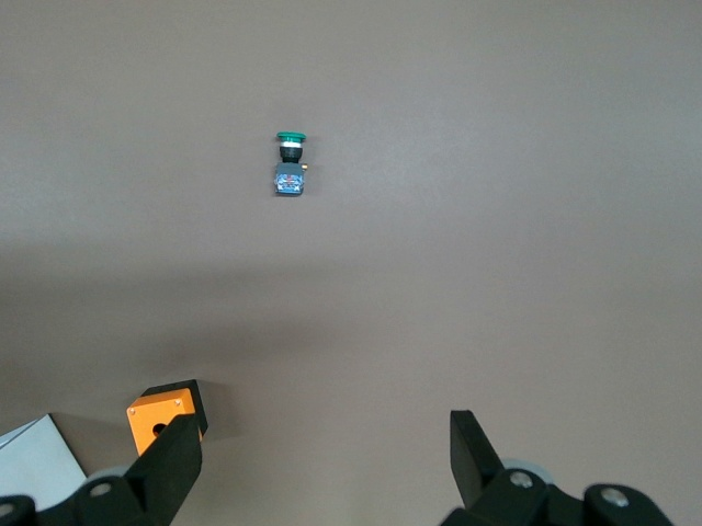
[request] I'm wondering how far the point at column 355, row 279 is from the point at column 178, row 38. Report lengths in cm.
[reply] 39.0 cm
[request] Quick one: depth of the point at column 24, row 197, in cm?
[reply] 55.6 cm
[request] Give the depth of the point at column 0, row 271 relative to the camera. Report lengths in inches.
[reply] 22.3 in
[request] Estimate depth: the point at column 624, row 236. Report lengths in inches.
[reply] 23.9 in
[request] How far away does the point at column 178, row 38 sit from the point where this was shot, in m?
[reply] 0.538 m
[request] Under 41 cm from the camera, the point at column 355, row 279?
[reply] no
